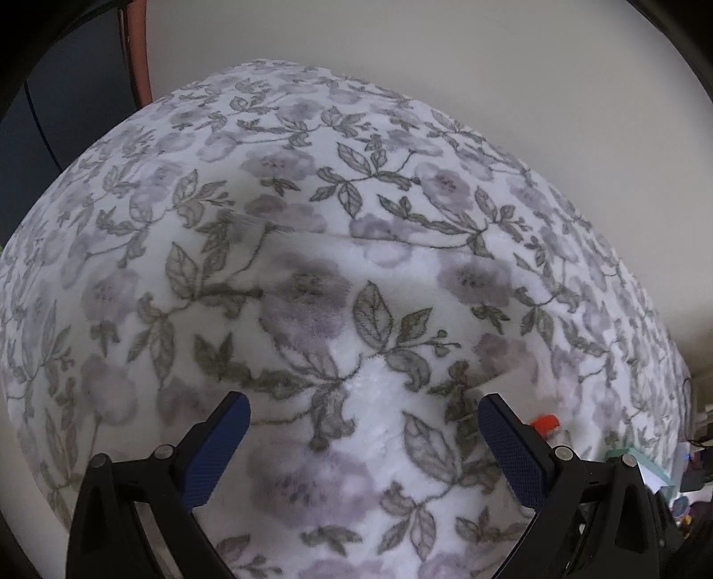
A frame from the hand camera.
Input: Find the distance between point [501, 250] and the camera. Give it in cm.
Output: Its depth is about 22.5 cm.
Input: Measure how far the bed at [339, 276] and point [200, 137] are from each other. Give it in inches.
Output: About 9.8 in apart.
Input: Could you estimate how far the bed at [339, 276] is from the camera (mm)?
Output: 184 mm, roughly.
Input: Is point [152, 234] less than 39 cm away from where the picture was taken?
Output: Yes
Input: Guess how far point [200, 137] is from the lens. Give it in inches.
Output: It's roughly 8.9 in from the lens.
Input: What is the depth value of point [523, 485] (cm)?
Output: It's 6.3 cm away.
